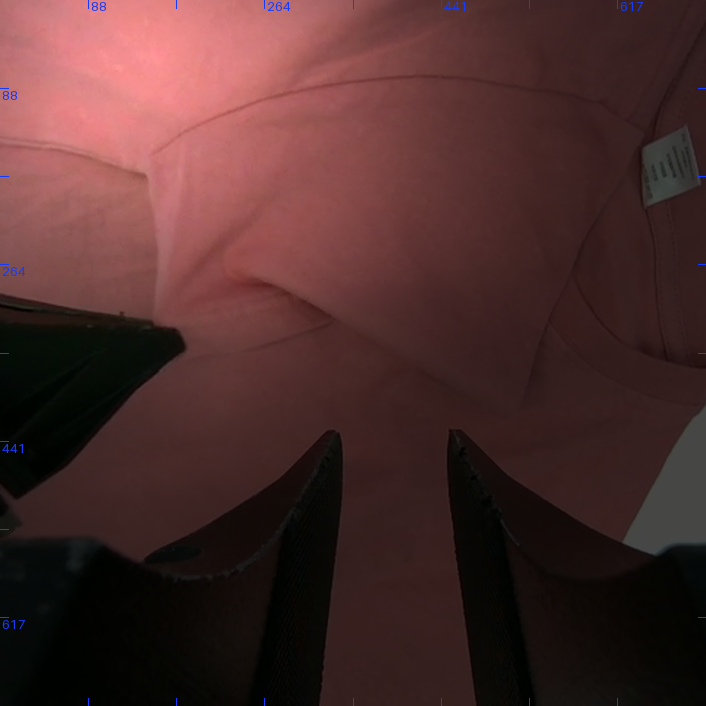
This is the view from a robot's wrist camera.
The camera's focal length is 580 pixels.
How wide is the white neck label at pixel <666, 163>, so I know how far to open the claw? 0.8 inches
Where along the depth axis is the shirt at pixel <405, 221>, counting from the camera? 10.9 inches
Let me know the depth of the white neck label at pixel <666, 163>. 9.6 inches
